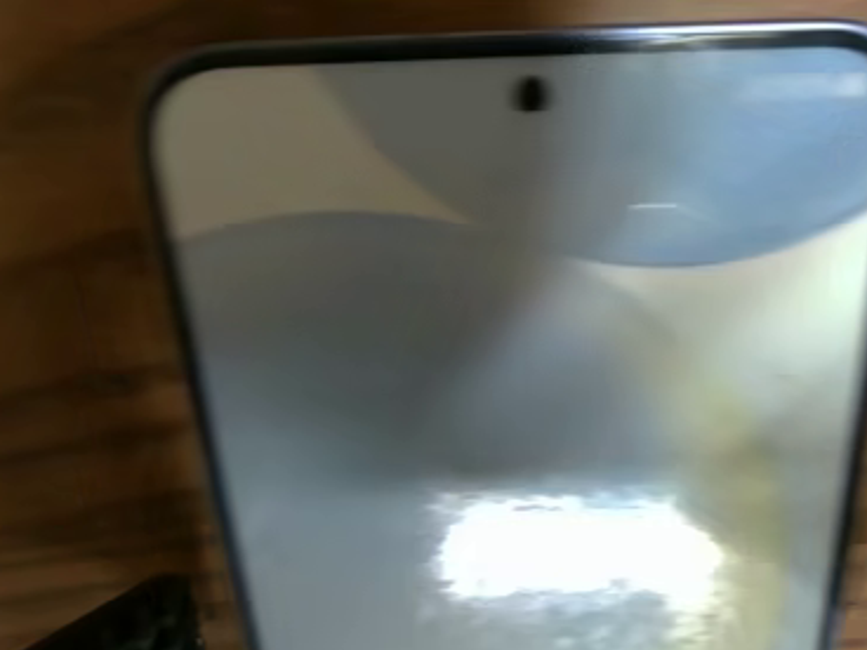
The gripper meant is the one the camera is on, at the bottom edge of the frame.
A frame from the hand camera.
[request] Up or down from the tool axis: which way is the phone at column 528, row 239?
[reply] Shift up.
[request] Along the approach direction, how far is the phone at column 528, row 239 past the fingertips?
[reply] About 0.012 m, forward only.
